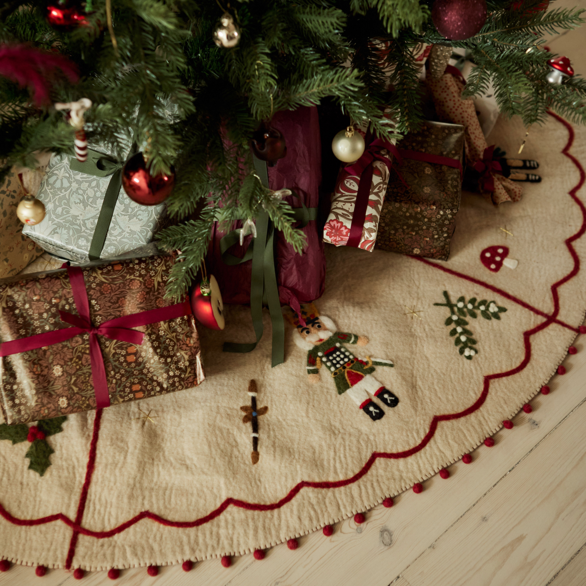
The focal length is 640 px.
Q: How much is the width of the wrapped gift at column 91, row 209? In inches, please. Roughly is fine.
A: 7
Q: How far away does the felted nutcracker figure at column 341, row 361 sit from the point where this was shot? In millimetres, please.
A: 921
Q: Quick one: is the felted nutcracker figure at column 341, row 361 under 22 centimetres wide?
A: Yes
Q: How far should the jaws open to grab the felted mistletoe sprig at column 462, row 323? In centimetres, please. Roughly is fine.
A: 9
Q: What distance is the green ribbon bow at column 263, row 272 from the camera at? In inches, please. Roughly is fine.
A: 34
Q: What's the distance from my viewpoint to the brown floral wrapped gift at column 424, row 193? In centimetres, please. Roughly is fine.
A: 95
